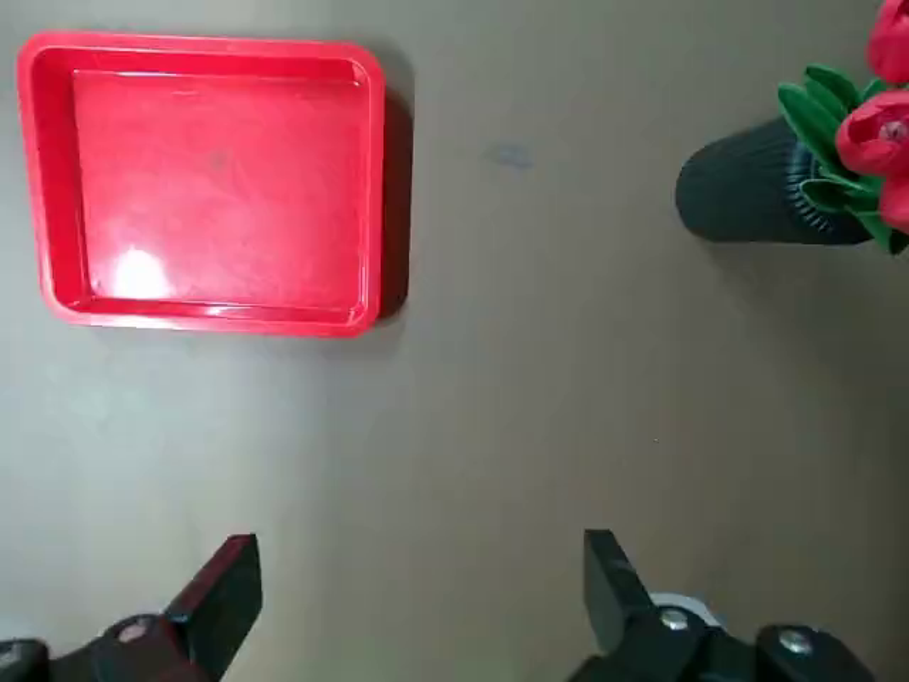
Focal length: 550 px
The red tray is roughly 33.0 centimetres across.
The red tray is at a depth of 53.1 centimetres.
